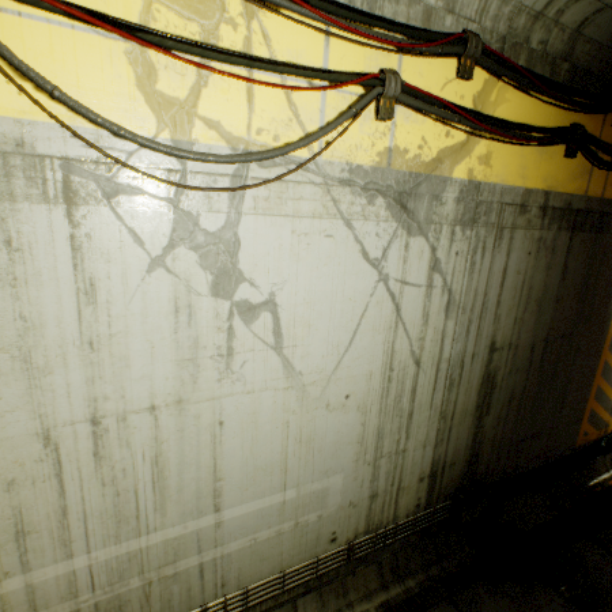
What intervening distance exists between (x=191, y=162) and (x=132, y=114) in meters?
0.46

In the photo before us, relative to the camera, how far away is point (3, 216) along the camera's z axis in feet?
9.52

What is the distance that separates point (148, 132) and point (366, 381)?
309 centimetres

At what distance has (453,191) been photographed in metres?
4.67

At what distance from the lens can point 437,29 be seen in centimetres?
410

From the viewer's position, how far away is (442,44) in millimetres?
4109

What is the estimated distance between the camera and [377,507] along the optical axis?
5357 mm

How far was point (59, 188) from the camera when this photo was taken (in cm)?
300

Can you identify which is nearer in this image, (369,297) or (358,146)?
(358,146)

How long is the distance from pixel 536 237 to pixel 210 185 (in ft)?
14.1

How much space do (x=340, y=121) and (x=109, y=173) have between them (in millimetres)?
1817

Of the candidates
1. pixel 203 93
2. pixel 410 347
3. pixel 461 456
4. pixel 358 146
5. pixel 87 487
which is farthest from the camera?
pixel 461 456

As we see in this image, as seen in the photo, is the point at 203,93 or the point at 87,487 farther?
the point at 87,487

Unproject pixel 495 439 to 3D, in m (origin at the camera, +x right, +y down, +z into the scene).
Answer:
(2.91, 2.06, 6.32)

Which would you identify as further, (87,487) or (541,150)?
(541,150)

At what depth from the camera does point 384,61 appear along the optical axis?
3917mm

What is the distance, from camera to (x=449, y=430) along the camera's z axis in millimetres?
5693

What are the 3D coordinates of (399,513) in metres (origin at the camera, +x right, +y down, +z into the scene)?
(1.27, 2.82, 5.61)

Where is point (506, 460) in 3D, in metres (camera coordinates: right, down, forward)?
(3.24, 2.50, 6.63)

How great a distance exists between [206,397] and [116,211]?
1.66 metres

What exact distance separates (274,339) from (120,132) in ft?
6.49

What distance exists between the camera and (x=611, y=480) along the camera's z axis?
826 cm

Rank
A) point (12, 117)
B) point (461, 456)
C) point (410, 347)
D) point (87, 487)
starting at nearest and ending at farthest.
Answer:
point (12, 117) < point (87, 487) < point (410, 347) < point (461, 456)
